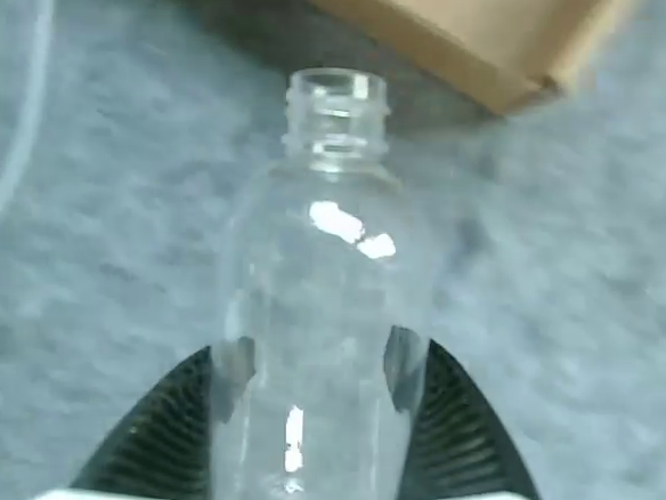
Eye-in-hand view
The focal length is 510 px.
[request] How far from the camera would you say the surface at (1, 19) is, in inches? Answer in JSON.
[reply] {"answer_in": 6.8}
[request] How far off is the surface at (78, 83) from whoever took this picture, in inches? Answer in JSON.
[reply] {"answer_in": 6.8}
[request] Calculate the distance from the surface at (29, 282) to the surface at (40, 112). [inches] Answer in JSON.
[reply] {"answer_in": 2.3}
[request] From the camera, how far is the surface at (29, 282), in inches? Answer in JSON.
[reply] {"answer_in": 7.0}
[request] distance camera the surface at (40, 112)
[inches] Answer in JSON.
[reply] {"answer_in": 6.9}
